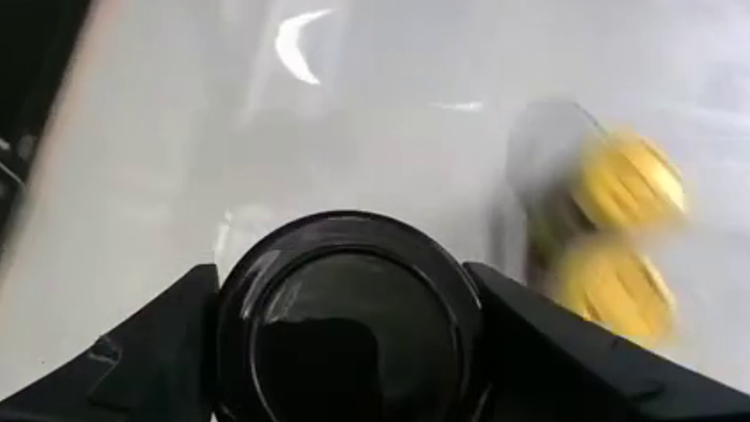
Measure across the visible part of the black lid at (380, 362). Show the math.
Actual size ~ 4.1 cm
Edges: (217, 362), (483, 362)
Size in pixels = 483 - 217 = 266 px
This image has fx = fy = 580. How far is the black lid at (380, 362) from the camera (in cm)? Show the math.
Distance from the camera = focal length * actual size / size in pixels = 580 * 4.1 / 266 = 8.9 cm
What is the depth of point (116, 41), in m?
0.403
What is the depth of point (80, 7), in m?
0.410
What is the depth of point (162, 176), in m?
0.371
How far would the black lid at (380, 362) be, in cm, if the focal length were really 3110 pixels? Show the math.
Distance from the camera = focal length * actual size / size in pixels = 3110 * 4.1 / 266 = 47.9 cm
